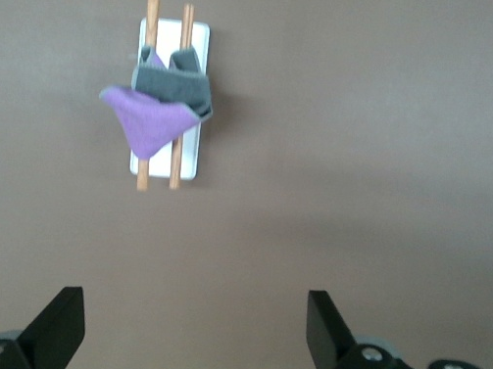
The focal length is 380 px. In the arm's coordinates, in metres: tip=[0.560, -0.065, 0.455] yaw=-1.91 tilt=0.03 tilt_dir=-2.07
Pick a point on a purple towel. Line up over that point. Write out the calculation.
Purple towel: at (151, 122)
Spot straight below the gripper: (207, 181)
Error right in the image ≈ -0.061 m
Error up in the image ≈ 0.091 m
Image right, in the arm's axes = (cos(yaw), sin(yaw)) = (cos(-1.91), sin(-1.91)) = (-0.333, -0.943)
Image up, in the arm's axes = (-sin(yaw), cos(yaw)) = (0.943, -0.333)
Move = error right · image right + error up · image up = -0.061 · (-0.333, -0.943) + 0.091 · (0.943, -0.333) = (0.106, 0.027) m
Target = tip + move = (0.560, -0.065) + (0.106, 0.027) = (0.666, -0.038) m
Length of the move = √(0.106² + 0.027²) = 0.109 m
Lined up before moving (within 0.02 m)? 0.109 ≥ 0.02, so no
